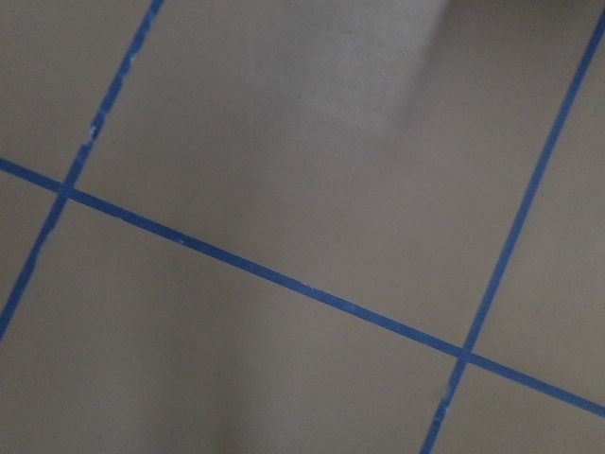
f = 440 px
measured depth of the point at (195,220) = 40.2 centimetres
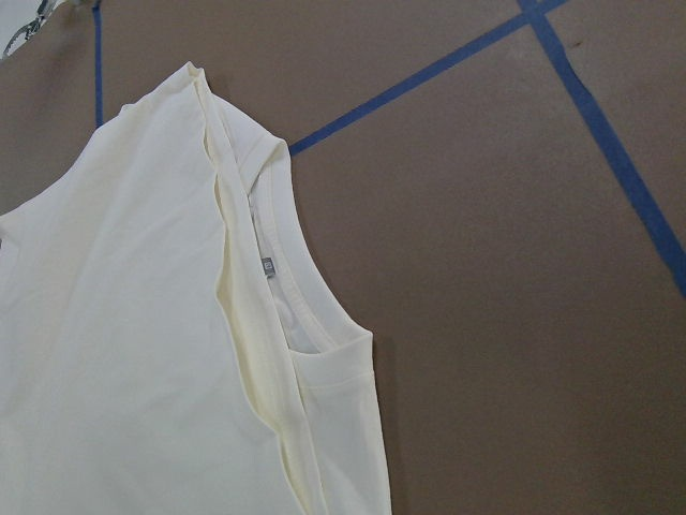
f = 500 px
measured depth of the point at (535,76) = 29.9 centimetres
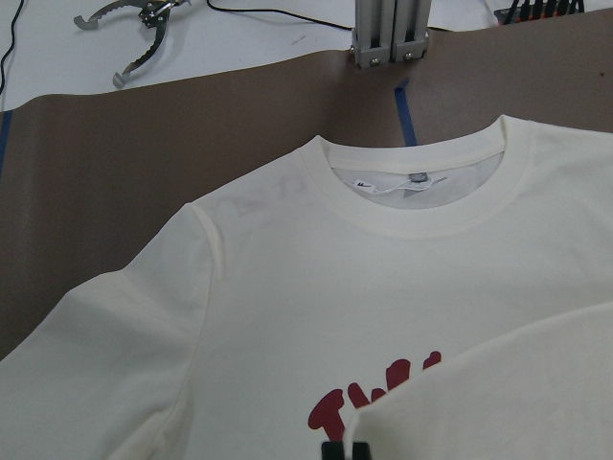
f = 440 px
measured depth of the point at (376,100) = 42.2 centimetres
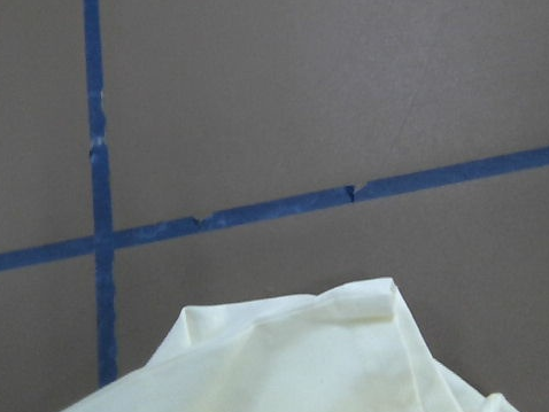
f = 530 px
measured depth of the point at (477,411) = 21.2 centimetres
